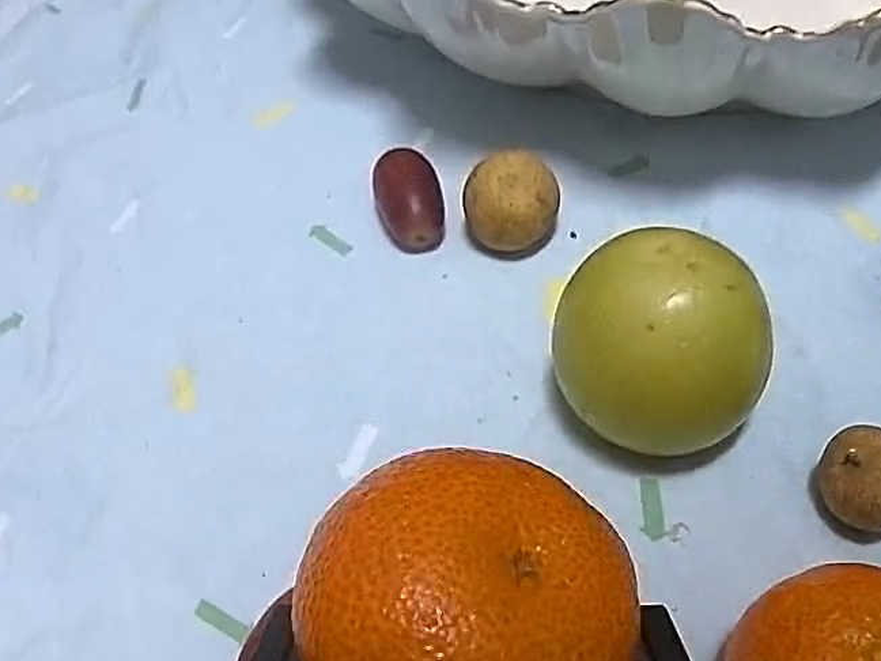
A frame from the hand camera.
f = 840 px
<question>Looking at the green fruit at pixel <662, 327>, how wide is it? I need it in millimetres.</question>
<answer>45</answer>
<question>Of the two, the green fruit at pixel <662, 327> and the cloth at pixel <133, 327>, which is closest to the camera?</question>
<answer>green fruit</answer>
<question>Estimate how far from the lens the orange at pixel <465, 620> is. I need it in millimetres.</question>
<answer>91</answer>
